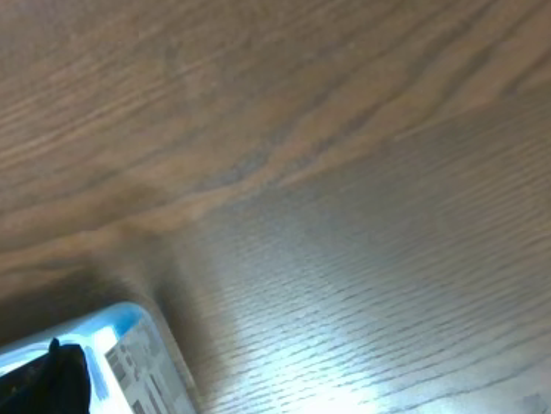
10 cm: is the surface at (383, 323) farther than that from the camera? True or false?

True

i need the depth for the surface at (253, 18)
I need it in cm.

28.5

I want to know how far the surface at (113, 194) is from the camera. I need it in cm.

31.9

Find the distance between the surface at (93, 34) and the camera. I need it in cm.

30.5

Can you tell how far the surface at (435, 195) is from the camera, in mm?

280

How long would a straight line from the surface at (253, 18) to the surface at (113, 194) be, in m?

0.141

